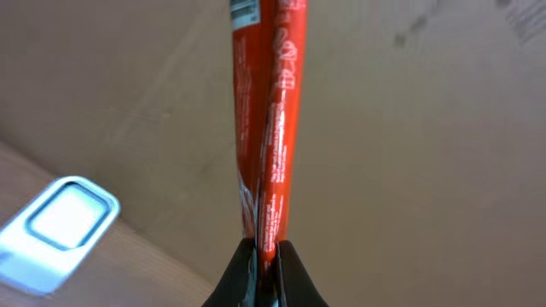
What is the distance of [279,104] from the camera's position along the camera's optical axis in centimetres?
8.5

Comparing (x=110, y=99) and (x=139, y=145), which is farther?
(x=139, y=145)

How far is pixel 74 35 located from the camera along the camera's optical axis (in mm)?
370

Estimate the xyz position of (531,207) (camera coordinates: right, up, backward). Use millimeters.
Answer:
(397, -84, -417)

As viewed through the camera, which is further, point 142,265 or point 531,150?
point 142,265

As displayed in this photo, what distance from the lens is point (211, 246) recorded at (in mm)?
513

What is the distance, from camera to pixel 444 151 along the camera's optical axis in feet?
1.279

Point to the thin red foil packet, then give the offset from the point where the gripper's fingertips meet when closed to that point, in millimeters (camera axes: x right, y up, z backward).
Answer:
[266, 112], offset (-1, 48, 6)

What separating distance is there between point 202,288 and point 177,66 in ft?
1.281

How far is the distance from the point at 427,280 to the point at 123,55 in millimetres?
622

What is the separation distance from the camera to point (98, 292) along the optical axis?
0.390 m

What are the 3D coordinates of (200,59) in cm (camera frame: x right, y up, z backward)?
(-9.4, 12.4, -36.7)

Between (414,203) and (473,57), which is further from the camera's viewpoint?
(414,203)

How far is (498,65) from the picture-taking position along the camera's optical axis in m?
0.337

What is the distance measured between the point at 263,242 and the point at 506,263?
0.576 metres

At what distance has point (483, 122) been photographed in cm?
36.8

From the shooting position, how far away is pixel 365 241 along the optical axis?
0.472 meters

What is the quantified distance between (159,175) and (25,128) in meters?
0.229
